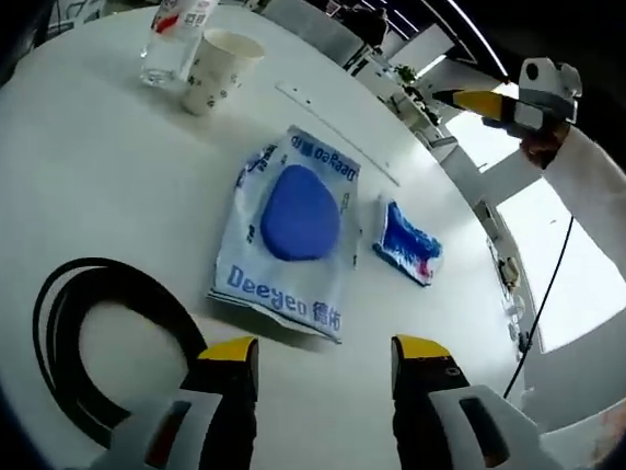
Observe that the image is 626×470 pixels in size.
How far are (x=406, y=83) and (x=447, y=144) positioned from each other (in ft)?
4.044

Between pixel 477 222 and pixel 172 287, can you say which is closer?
pixel 172 287

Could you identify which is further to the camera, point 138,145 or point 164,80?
point 164,80

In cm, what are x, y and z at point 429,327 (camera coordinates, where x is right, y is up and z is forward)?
(15.8, -12.6, 27.0)

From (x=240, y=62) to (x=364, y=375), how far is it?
29.4 centimetres

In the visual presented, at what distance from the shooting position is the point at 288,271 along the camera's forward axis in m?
0.165

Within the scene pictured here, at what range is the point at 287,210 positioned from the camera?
190mm

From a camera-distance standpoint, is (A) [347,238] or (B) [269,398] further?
(A) [347,238]

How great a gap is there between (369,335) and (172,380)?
17.0 centimetres

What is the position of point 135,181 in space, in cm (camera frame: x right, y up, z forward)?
(-12.9, 3.9, 12.7)

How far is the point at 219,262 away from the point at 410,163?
1.907ft

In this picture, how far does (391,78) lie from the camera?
2.390 m

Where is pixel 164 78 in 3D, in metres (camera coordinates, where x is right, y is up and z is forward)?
(-0.166, 0.171, 0.171)

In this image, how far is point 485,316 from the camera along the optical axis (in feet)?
1.574

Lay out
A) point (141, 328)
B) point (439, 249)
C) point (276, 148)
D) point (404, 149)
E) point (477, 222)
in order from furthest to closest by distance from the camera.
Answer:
point (477, 222) > point (404, 149) > point (439, 249) > point (276, 148) > point (141, 328)

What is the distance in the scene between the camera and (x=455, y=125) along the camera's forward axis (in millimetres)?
3242

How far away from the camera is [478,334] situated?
1.290ft

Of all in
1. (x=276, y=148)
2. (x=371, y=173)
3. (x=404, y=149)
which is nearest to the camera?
(x=276, y=148)

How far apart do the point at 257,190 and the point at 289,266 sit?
0.222ft

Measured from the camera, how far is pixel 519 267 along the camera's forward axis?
1571 millimetres

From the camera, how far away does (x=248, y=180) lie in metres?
0.182

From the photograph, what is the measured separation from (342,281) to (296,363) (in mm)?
78

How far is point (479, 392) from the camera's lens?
0.163ft
